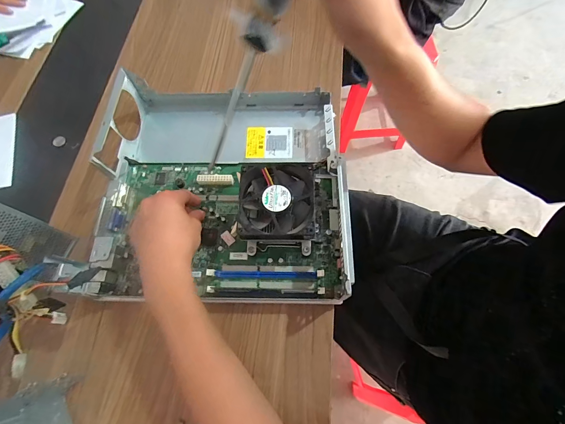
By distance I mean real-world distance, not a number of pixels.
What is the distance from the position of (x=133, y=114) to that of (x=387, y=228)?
1.542 ft

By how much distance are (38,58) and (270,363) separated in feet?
2.262

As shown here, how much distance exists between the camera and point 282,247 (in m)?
0.389

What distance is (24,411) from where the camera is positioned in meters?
0.286

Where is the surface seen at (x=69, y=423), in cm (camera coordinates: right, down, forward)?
(-24.6, 24.4, 33.0)

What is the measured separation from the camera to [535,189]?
0.338 meters

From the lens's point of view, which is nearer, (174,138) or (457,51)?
(174,138)

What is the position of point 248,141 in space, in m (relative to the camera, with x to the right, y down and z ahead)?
(-0.055, -0.113, 0.464)

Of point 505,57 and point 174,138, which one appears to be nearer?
point 174,138

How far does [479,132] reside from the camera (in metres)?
0.352

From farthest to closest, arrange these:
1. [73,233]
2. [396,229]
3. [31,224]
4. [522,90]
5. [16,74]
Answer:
[522,90], [16,74], [396,229], [73,233], [31,224]

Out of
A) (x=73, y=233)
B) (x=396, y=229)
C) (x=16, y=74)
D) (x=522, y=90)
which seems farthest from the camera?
(x=522, y=90)

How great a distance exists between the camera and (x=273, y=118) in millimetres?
496

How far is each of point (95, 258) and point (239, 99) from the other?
1.036 feet

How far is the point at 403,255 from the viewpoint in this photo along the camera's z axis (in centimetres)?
45.4

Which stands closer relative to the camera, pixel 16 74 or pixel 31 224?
pixel 31 224

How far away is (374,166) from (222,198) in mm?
998

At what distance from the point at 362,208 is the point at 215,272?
10.22 inches

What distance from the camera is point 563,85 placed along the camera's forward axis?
1.473m

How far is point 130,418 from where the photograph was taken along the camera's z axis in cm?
33.5

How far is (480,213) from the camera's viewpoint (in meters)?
1.151

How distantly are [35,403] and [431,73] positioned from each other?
531 millimetres

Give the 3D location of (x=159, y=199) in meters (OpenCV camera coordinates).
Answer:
(-0.139, -0.014, 0.322)
